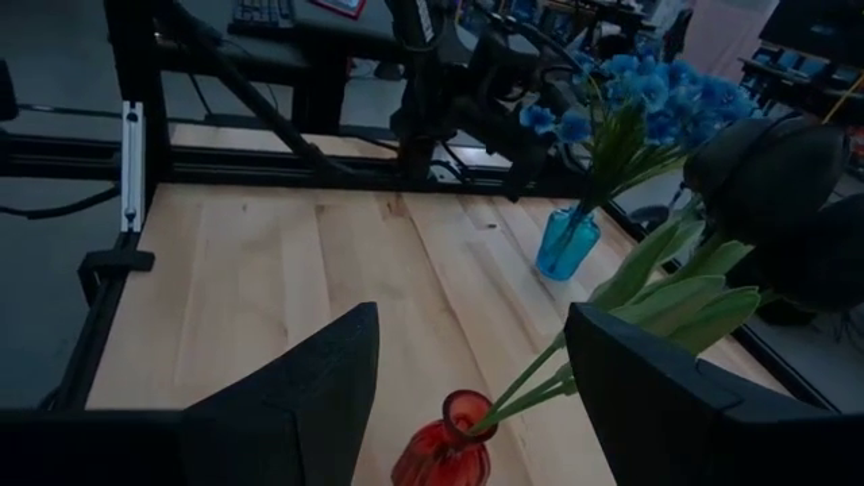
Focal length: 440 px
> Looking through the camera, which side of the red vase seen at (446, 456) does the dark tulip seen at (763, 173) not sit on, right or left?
Left
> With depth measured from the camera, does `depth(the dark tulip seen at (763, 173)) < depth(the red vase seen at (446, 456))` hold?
Yes
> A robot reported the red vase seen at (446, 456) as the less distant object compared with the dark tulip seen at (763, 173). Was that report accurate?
No
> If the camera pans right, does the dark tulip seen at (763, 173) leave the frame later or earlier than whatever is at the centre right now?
Later
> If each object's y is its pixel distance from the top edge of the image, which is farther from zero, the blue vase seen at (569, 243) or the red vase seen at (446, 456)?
The red vase
